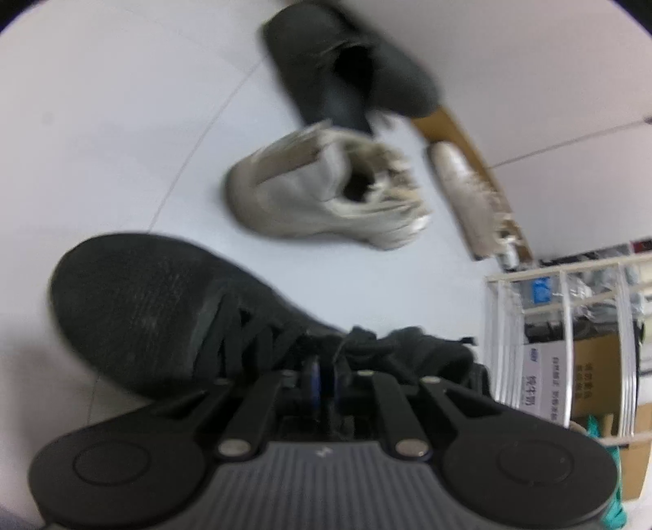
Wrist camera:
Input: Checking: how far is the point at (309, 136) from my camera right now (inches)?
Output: around 8 inches
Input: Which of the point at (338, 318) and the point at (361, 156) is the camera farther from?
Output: the point at (338, 318)
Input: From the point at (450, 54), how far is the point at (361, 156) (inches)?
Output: around 14 inches
